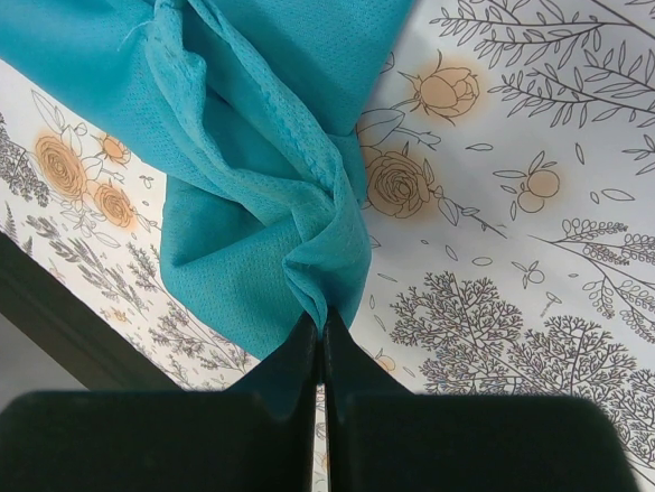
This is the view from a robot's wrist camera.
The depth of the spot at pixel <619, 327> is 160 mm.
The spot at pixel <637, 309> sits 154 mm from the camera.
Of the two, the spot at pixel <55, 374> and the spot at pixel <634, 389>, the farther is the spot at pixel <55, 374>.
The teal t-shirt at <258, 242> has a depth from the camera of 159 mm.
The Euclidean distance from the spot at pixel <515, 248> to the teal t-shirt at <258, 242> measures 95 mm.
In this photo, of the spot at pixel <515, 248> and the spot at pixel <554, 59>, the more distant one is the spot at pixel <515, 248>.
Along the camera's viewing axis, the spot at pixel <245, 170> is 156 mm out.
